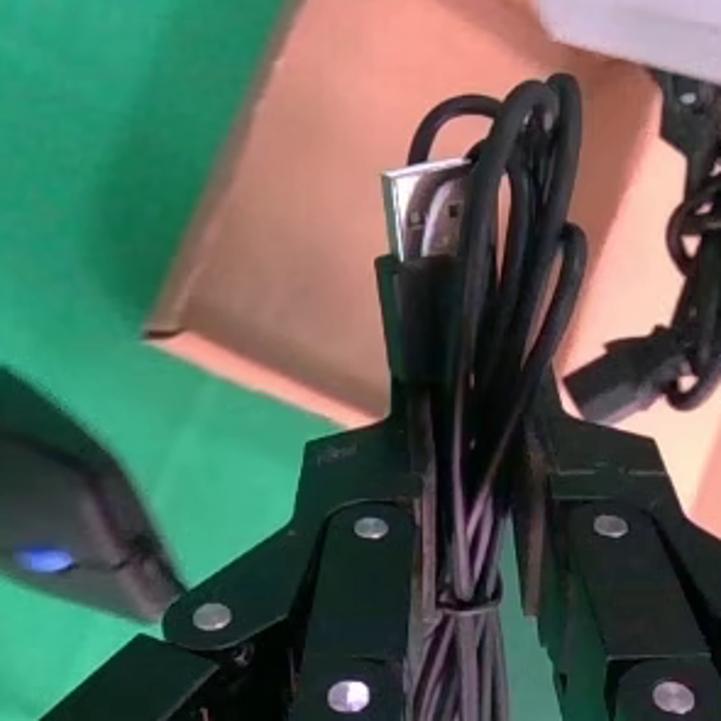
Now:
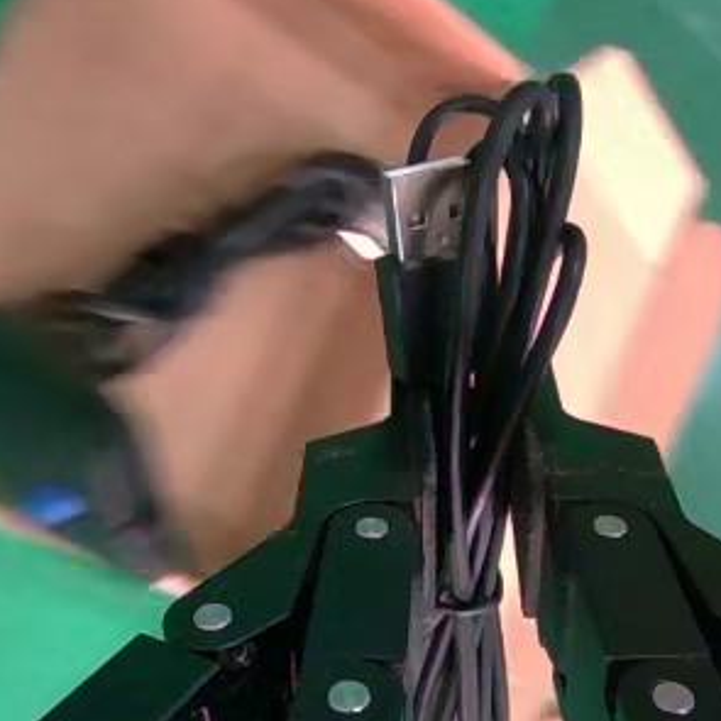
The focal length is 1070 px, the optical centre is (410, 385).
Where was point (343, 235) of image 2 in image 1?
hidden
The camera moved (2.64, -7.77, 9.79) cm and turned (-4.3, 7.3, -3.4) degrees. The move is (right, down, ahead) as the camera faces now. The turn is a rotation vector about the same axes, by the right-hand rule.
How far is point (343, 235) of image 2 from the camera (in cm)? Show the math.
Same point in image 1: hidden, so can't triangulate
Estimated depth ≈ 44.7 cm
